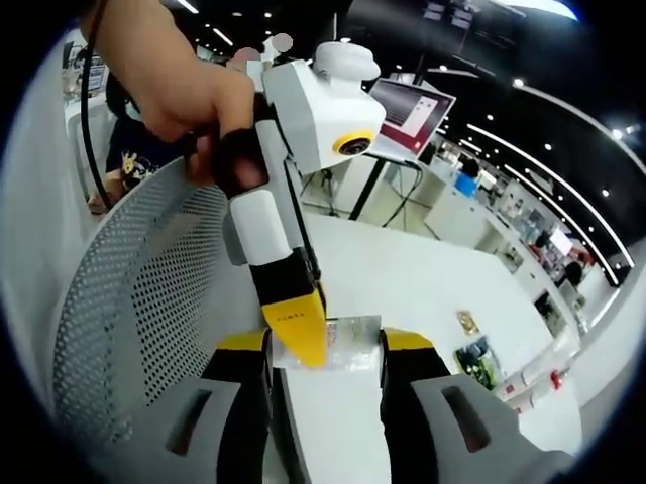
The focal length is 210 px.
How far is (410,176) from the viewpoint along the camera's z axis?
3446 millimetres

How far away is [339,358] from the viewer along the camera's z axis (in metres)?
0.11

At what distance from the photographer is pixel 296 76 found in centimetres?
8.6

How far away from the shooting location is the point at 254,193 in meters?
0.08

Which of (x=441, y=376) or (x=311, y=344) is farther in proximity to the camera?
(x=311, y=344)

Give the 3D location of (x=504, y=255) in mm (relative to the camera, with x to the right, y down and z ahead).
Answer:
(3990, 386, 3512)

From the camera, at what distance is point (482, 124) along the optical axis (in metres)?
3.56

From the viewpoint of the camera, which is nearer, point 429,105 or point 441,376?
point 441,376

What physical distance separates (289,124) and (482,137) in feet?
20.09

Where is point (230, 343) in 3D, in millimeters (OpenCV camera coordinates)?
(-44, 49, 84)

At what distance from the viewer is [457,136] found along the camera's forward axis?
4270mm

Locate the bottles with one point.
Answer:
(535, 379)

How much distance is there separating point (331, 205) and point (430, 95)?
1.70 metres

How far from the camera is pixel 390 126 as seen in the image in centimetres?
58.6

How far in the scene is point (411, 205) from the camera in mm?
3471

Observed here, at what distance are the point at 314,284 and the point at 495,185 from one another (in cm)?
597.4

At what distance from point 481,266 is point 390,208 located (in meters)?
2.37

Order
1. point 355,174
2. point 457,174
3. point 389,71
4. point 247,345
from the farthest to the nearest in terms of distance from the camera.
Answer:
1. point 389,71
2. point 457,174
3. point 355,174
4. point 247,345

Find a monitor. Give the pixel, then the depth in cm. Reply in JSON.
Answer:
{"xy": [414, 111], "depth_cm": 52.1}
